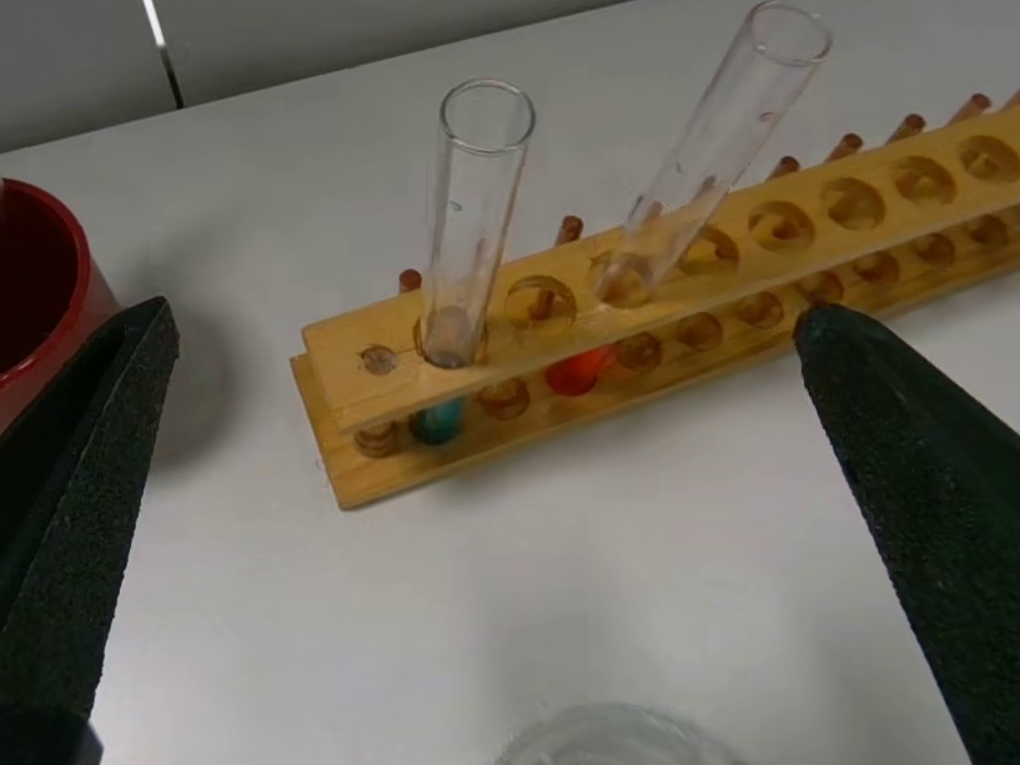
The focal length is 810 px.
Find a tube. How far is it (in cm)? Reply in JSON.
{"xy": [780, 45], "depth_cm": 16.5}
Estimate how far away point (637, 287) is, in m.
0.243
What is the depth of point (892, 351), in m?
0.105
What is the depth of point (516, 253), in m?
0.361
